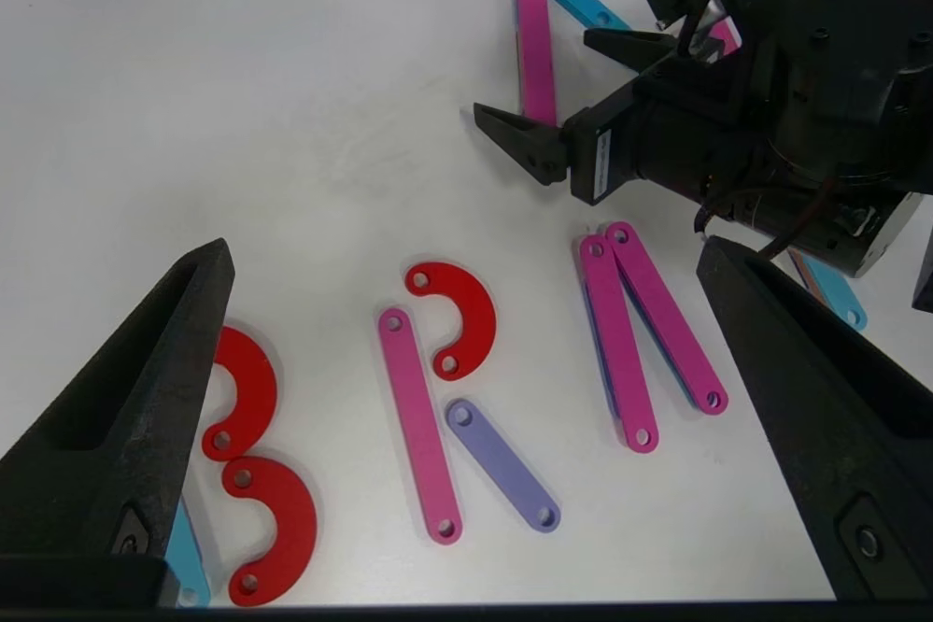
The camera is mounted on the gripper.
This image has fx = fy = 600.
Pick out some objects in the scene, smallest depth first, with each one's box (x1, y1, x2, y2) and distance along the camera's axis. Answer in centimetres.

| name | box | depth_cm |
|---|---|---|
| blue plastic strip | [164, 500, 211, 608] | 28.6 |
| red curved piece | [222, 456, 317, 607] | 29.4 |
| red curved piece | [202, 327, 277, 462] | 31.4 |
| purple plastic strip | [445, 399, 561, 532] | 33.2 |
| red curved piece | [405, 262, 496, 381] | 34.3 |
| blue plastic strip | [802, 254, 868, 332] | 38.9 |

